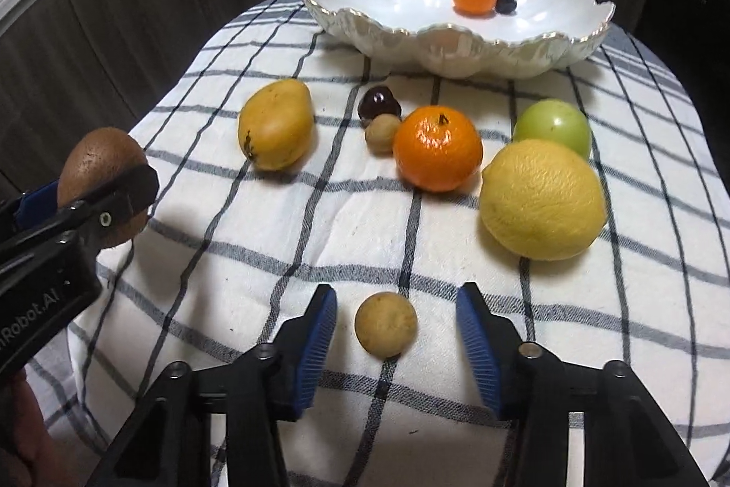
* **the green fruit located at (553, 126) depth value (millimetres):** 146
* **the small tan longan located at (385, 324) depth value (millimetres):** 113
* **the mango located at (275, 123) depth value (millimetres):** 159
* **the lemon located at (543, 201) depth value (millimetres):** 113
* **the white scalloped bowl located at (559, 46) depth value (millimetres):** 153
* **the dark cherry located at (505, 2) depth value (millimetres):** 266
